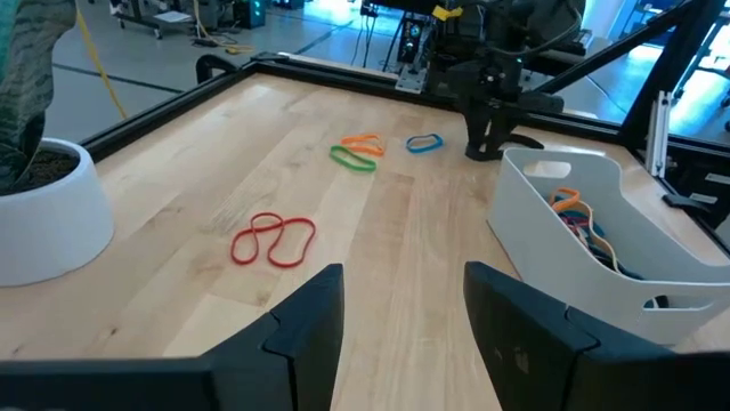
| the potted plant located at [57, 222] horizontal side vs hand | left |
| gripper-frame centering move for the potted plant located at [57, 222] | 23.0 centimetres to the left, then 4.1 centimetres down |
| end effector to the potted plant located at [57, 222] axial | 14.2 centimetres |
